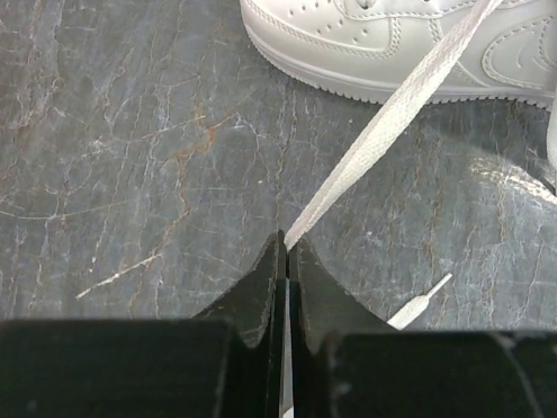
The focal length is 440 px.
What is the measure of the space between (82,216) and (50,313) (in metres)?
0.066

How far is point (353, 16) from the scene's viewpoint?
0.620 feet

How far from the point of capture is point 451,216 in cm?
23.0

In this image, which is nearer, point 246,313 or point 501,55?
point 246,313

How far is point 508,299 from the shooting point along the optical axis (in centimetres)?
21.8

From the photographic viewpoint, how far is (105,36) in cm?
30.6

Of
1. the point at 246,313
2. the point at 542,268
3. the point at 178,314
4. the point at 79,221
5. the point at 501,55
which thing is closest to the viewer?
the point at 246,313

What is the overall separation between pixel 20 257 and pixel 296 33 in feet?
0.784

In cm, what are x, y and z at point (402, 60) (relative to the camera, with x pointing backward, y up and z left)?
(-19.5, 6.7, -5.6)

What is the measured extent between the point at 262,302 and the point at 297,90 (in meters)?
0.194

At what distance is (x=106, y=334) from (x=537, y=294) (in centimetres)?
23.2

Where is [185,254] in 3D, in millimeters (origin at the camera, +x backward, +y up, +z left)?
(-272, -27, 56)

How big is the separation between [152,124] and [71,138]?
63mm

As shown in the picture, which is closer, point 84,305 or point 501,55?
point 501,55

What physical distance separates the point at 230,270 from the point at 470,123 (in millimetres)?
158

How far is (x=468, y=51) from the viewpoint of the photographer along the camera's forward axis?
0.175 metres

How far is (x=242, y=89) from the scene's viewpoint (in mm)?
272

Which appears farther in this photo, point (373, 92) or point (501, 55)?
point (373, 92)

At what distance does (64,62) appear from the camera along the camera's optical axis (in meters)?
0.314

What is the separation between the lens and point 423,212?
0.234m

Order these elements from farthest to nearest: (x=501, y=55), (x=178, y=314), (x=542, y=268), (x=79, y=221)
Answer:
(x=79, y=221) > (x=178, y=314) > (x=542, y=268) > (x=501, y=55)

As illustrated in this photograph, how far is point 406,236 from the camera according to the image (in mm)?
235

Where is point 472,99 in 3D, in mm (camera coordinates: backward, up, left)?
(-229, 58, -104)
